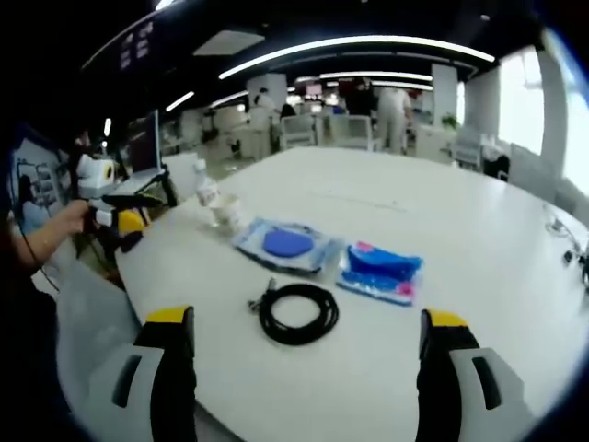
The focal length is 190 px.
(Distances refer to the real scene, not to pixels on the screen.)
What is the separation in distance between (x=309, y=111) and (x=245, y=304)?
12.029ft

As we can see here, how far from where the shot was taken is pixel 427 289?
264 millimetres

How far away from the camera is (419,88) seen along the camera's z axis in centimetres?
361.3

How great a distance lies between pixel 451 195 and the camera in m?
0.515

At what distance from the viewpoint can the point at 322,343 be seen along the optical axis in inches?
8.77

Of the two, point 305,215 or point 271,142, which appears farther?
point 271,142

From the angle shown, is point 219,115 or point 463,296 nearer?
point 463,296

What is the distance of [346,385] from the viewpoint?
0.169 m

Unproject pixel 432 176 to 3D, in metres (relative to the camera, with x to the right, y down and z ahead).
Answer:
(0.523, -0.197, 0.661)

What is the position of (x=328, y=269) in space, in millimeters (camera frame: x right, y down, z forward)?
(41, 79, 334)

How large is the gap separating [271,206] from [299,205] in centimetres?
7.9

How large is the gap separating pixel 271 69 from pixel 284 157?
479.1cm

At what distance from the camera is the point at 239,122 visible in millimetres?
4193

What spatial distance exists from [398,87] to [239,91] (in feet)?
14.318

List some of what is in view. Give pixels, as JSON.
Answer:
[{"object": "coiled black cable", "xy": [297, 313]}]

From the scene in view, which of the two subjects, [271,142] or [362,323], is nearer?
[362,323]

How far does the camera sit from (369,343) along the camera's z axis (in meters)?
0.212

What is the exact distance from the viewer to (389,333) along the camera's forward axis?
218 millimetres
